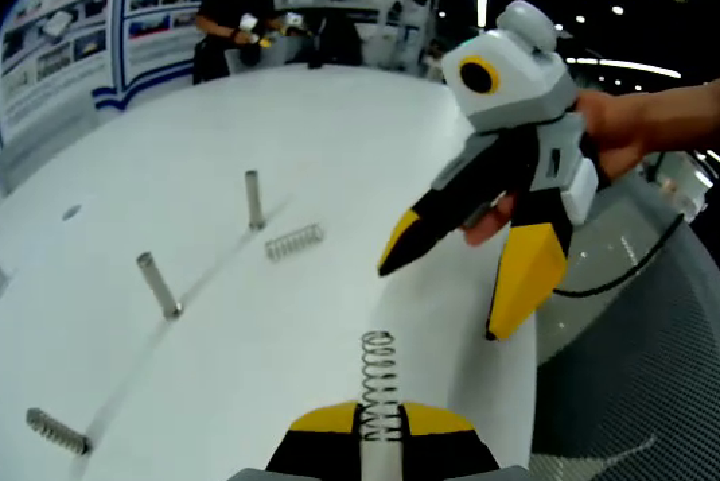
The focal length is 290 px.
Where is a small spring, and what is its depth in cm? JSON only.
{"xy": [295, 241], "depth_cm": 24.6}
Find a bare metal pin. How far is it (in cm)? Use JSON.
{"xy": [172, 309], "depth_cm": 17.1}
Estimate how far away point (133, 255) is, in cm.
20.6
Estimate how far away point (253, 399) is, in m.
0.150
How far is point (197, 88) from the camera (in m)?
0.792
